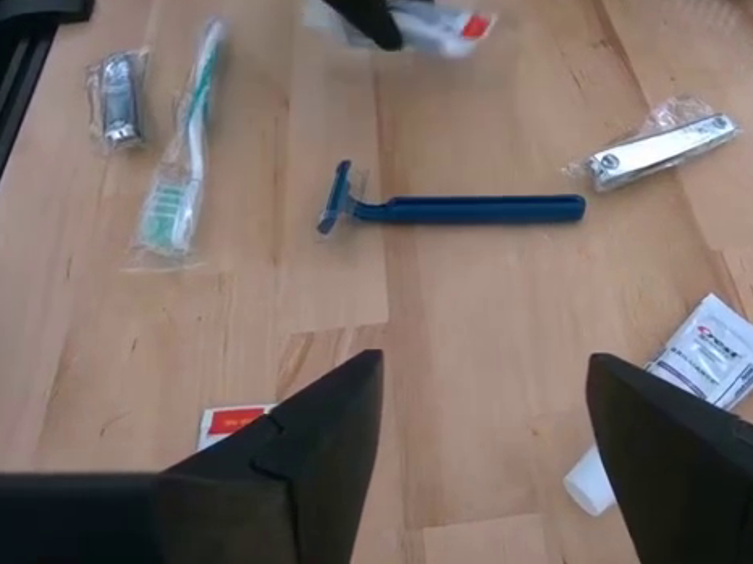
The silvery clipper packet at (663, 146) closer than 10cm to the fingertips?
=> No
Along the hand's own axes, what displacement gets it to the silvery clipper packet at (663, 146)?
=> Using the gripper's own axes, the move from the fingertips to the silvery clipper packet at (663, 146) is 8.8cm to the right, 2.9cm up and 14.9cm forward.
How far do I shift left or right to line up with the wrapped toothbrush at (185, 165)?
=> The side offset from the fingertips to the wrapped toothbrush at (185, 165) works out to 14.1cm to the left.
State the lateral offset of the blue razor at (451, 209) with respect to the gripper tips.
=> I need to move sideways to line up with the blue razor at (451, 209), and the move is 0.8cm to the left.
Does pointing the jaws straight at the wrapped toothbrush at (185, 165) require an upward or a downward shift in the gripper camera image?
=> For the jaws to point directly at the wrapped toothbrush at (185, 165), the camera frame direction is up.
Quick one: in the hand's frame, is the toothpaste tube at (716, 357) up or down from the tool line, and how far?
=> The up/down move of the end effector in its own frame that lines it up with the toothpaste tube at (716, 357) is 3.7cm down.
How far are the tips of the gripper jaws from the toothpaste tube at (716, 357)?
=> Right now, the toothpaste tube at (716, 357) is 11.9cm from the gripper tips.
